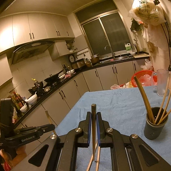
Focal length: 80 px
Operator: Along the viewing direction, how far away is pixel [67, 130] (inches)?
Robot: Somewhere near 15.3 in.
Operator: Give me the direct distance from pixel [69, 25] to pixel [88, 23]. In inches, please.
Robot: 21.6 in
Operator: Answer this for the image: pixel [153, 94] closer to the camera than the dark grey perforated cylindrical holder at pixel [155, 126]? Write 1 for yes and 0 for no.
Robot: 0
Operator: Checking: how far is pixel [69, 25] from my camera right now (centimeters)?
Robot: Roughly 184.1 cm.
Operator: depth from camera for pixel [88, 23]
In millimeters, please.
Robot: Approximately 1736 mm.
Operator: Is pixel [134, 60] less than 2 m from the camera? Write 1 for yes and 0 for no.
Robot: 1
